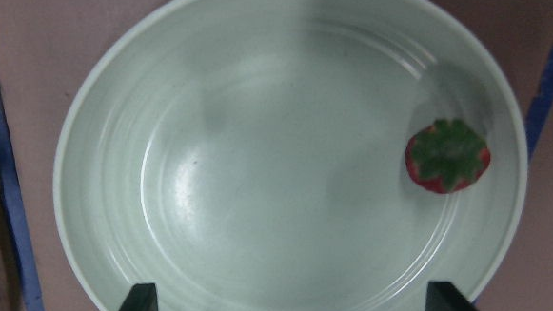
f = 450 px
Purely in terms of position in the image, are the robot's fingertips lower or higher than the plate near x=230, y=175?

Lower.

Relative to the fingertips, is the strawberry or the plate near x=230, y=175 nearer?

The plate.

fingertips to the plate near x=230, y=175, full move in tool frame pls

25 mm left, 33 mm up and 48 mm forward.

